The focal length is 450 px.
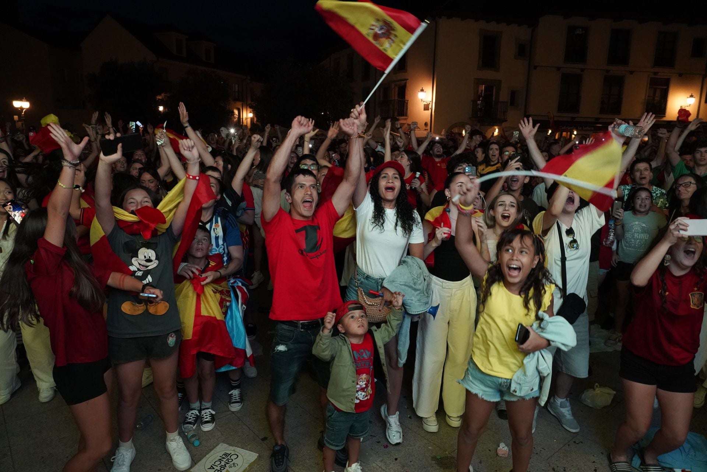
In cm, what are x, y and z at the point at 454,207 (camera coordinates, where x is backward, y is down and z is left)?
(-354, -23, -80)

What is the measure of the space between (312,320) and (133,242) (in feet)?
4.26

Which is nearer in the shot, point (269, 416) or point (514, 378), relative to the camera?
point (514, 378)

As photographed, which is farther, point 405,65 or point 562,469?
point 405,65

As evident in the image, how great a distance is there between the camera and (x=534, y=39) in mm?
25641

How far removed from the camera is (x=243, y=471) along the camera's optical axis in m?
3.14

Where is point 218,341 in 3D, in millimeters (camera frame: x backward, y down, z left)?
(-3604, 847, 1086)

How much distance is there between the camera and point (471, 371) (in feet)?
9.48

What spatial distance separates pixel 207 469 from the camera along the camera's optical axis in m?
3.18

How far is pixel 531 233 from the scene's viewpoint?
278 centimetres

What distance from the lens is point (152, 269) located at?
3027 mm

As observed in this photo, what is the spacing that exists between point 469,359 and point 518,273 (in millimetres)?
792

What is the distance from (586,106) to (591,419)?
26.4 meters

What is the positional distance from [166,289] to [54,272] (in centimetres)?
71

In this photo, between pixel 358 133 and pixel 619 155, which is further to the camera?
pixel 358 133

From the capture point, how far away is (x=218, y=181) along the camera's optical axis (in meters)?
4.09

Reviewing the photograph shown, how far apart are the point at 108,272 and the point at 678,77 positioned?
103 ft

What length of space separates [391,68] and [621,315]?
4472mm

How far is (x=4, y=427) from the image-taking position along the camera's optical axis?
11.9 feet

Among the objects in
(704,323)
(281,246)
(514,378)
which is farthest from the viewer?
(704,323)

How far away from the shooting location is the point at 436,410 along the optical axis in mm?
3930

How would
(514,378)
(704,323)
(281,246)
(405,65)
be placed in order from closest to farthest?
(514,378) → (281,246) → (704,323) → (405,65)

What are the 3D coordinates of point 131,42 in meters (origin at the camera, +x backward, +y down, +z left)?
(-34.44, -14.82, 17.05)
